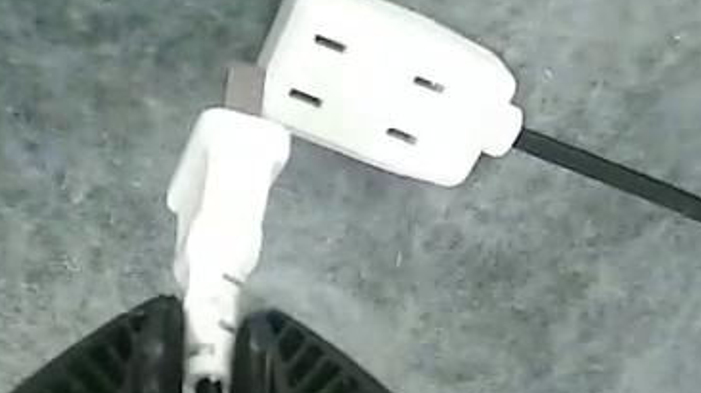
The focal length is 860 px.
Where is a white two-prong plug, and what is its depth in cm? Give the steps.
Pixel: (226, 179)
Edges: (183, 336), (243, 116)
Apparent size = sqrt((243 - 183)^2 + (336 - 116)^2) = 228 px
True size ≈ 3.9 cm
Depth = focal length * true size / apparent size = 860 * 3.9 / 228 = 14.7 cm
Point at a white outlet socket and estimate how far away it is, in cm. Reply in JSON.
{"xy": [389, 81], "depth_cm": 17.2}
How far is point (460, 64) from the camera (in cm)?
17.0
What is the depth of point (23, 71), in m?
0.193
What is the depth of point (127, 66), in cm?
19.2
